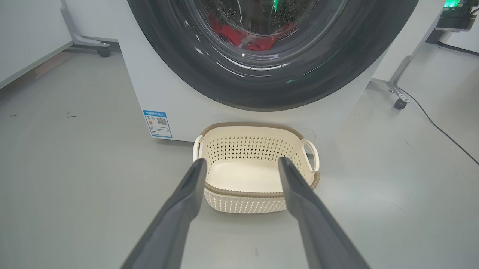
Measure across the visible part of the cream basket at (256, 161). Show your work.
Physical span ≈ 19.9 cm
Endpoints: (256, 123), (256, 213)
Span in pixels = 213 - 123 = 90 px
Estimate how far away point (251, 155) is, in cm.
49.7
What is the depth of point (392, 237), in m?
0.44
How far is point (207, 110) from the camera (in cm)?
42.0
